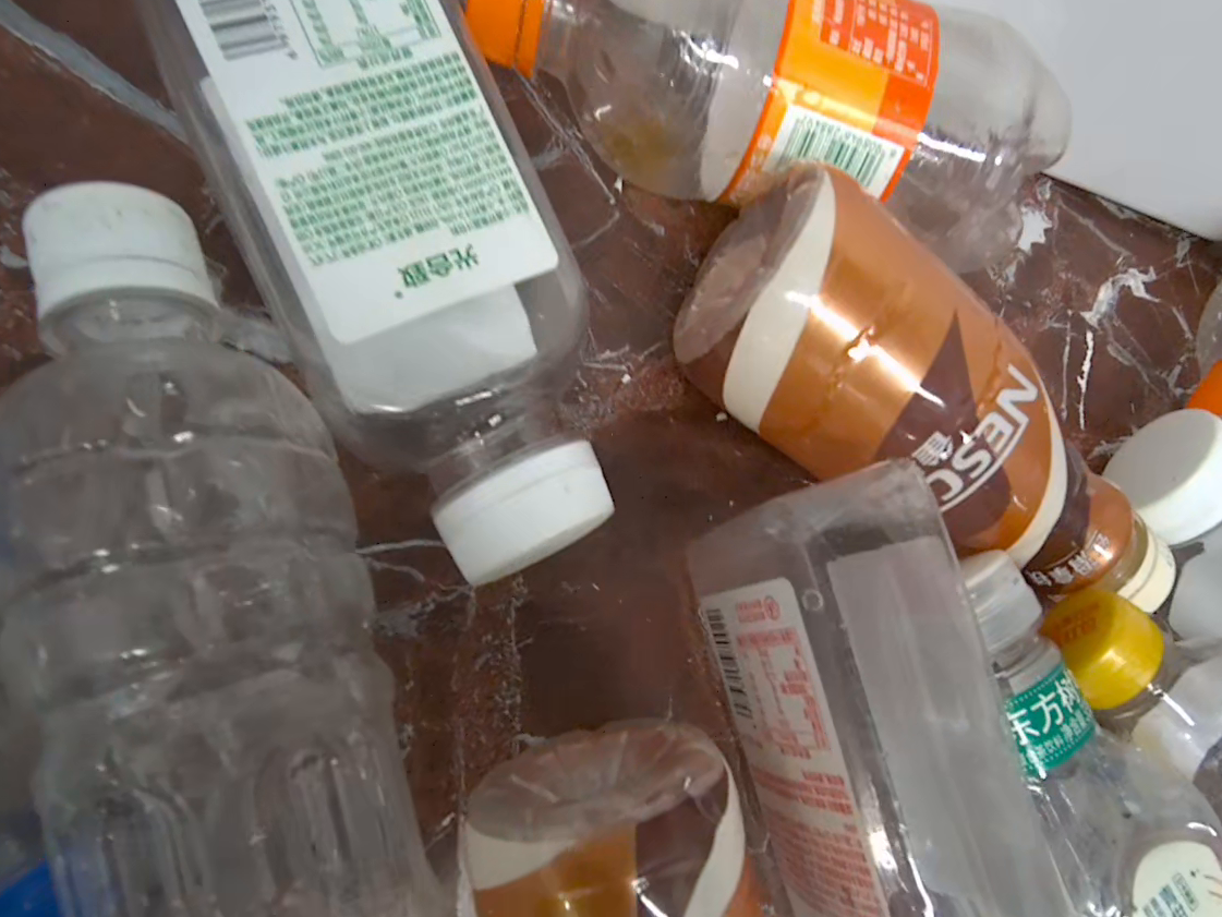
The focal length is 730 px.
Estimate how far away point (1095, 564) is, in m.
0.212
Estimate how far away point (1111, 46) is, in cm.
20.9
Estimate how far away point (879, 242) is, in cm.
16.2
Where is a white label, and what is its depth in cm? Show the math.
Location: (358, 122)
Opposite edges: (234, 145), (458, 41)
Size in pixels = √((458 − 234)² + (145 − 41)²) = 247 px
Real size ≈ 5.4 cm
Depth = focal length × real size ÷ size in pixels = 730 × 5.4 ÷ 247 = 16.0 cm
